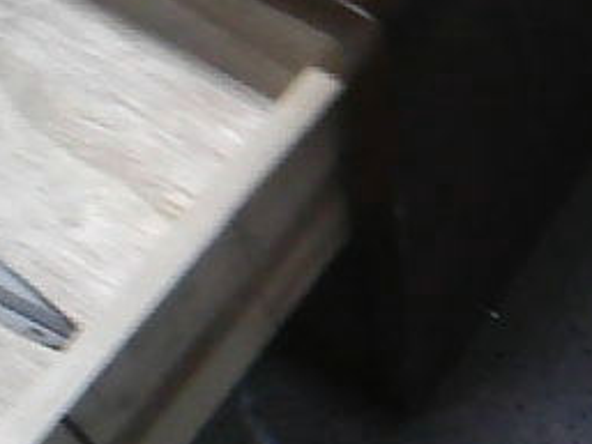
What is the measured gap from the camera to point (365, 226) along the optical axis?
268 millimetres

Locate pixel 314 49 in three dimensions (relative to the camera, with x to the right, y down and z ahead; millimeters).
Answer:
(4, -35, 229)

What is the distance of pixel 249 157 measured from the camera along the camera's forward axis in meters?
0.226

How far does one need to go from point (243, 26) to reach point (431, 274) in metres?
0.084

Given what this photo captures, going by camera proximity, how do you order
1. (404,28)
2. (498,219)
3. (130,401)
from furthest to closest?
(498,219) > (130,401) > (404,28)

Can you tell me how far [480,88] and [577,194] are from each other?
0.166 meters

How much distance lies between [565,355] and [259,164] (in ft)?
0.621

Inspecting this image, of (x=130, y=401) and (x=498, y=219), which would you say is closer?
(x=130, y=401)

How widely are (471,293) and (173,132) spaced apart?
0.111 m

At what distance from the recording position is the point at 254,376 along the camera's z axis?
0.388 metres

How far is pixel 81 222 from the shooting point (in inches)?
11.14

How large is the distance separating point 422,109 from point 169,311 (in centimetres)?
6.5

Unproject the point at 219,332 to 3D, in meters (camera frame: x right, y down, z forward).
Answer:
(-0.016, 0.023, 0.243)

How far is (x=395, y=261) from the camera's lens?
27.3 centimetres

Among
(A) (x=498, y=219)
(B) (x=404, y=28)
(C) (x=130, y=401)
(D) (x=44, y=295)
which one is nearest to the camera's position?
(B) (x=404, y=28)

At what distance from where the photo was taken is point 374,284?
0.960 feet

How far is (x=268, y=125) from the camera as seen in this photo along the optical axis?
0.753 ft

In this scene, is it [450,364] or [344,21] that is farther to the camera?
[450,364]

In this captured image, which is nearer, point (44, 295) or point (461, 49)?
point (461, 49)

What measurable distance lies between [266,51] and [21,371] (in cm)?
9.1

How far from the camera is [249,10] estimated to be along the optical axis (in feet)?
0.777

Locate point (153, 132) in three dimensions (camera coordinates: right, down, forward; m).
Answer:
(-0.036, -0.023, 0.294)

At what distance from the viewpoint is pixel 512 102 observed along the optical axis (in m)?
0.282
